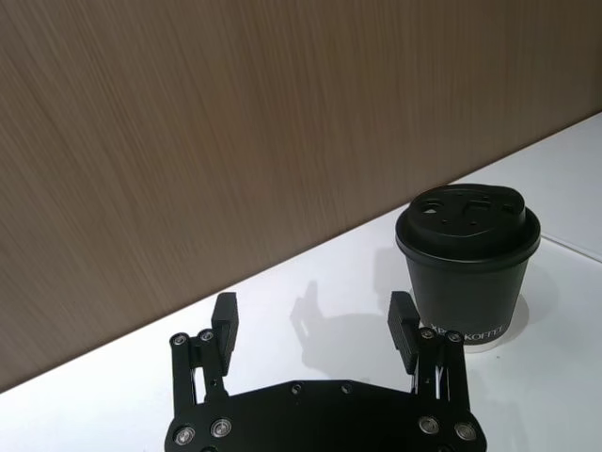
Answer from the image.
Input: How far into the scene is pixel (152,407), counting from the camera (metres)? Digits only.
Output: 0.286
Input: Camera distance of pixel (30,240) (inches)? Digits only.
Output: 11.9
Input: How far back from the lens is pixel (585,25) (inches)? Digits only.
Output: 20.1
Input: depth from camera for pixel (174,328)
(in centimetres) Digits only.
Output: 36.1
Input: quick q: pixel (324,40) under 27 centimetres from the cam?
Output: no
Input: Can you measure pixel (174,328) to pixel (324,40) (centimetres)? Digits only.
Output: 31.2
